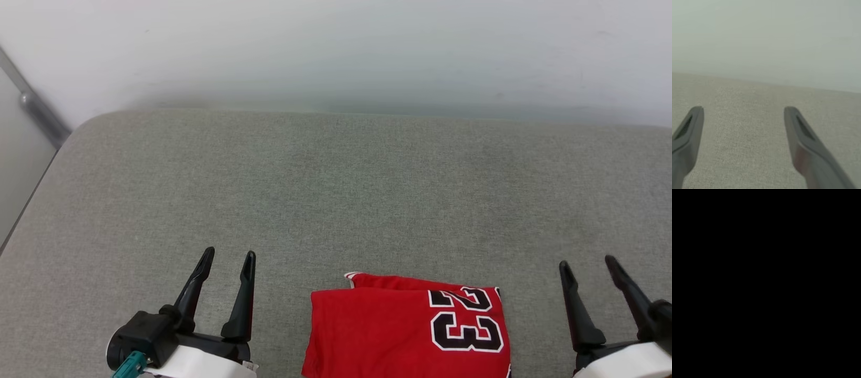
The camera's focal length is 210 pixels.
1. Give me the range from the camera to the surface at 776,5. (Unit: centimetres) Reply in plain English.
The depth of the surface at 776,5 is 57.4 centimeters.
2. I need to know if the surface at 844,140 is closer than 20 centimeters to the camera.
Nope.
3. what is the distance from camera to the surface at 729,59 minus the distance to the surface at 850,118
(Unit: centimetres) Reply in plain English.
From the camera, the surface at 729,59 is more distant than the surface at 850,118 by 27.8 centimeters.
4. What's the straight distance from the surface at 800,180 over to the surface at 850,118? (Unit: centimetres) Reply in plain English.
The estimated distance from the surface at 850,118 to the surface at 800,180 is 17.9 centimeters.
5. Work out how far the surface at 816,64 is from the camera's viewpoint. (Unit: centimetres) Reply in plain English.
The scene depth at the surface at 816,64 is 65.2 centimeters.
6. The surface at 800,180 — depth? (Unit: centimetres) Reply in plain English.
The surface at 800,180 appears at a camera distance of 26.2 centimeters.
